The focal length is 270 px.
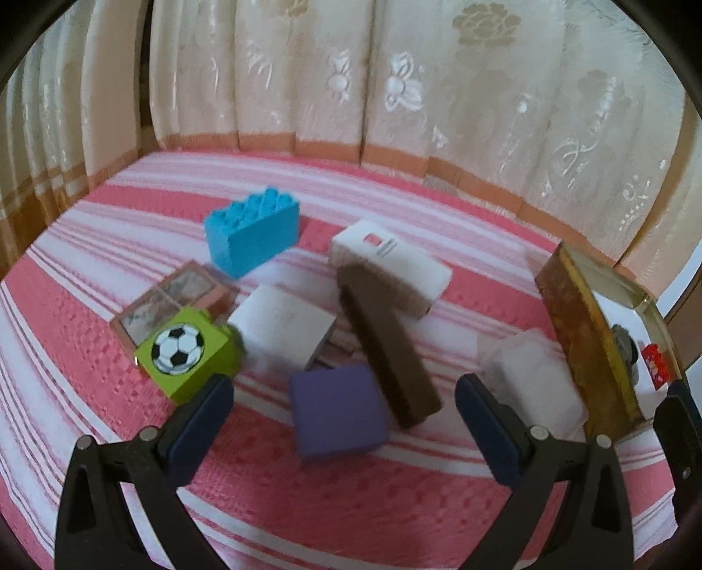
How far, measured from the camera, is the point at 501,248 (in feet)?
0.870

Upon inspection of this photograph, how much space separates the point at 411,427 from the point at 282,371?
0.239 ft

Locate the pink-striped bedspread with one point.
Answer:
(351, 504)

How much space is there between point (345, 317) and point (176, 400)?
0.356 ft

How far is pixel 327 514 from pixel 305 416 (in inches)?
1.90

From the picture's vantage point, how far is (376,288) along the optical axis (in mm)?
155

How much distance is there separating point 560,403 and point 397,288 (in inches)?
5.14

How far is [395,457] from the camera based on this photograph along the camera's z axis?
0.112m

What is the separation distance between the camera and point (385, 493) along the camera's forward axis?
100 millimetres

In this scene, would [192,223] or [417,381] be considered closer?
[417,381]

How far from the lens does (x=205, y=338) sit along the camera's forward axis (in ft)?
0.352

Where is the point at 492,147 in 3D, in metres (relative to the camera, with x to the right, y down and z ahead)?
(0.198, -0.203, 0.274)

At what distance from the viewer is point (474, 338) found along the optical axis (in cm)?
17.1

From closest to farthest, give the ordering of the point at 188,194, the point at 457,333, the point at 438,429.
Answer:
the point at 438,429 → the point at 457,333 → the point at 188,194

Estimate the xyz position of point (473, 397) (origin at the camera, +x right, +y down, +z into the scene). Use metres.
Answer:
(0.048, 0.036, 0.086)

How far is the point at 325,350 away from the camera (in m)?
0.148

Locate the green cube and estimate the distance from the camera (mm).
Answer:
[187,353], 101 mm

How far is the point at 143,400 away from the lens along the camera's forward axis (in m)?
0.107

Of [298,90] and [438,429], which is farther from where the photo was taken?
[298,90]
